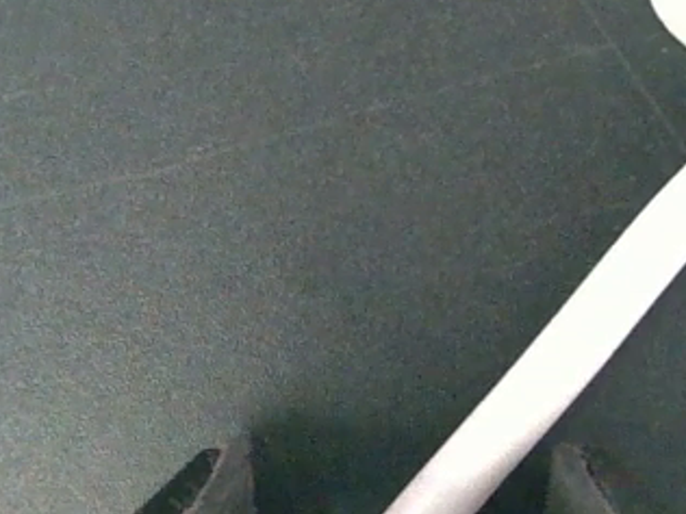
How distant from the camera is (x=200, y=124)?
106mm

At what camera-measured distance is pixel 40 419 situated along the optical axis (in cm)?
10.4

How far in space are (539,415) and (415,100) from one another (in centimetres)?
4.0

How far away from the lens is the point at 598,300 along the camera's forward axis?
3.63 inches

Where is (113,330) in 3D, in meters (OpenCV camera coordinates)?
(-0.027, 0.009, 0.105)

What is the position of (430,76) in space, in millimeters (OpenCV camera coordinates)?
(11, -22, 105)

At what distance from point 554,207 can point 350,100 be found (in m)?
0.03

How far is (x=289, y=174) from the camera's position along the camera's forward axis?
0.344 feet

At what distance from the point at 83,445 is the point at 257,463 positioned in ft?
0.07

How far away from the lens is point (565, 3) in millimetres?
105

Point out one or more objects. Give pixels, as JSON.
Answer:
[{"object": "glossy round white cable", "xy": [559, 345]}]

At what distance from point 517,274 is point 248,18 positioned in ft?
0.15

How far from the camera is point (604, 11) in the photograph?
104 mm

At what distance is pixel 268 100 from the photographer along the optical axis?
106 mm

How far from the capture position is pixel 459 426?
0.10 metres
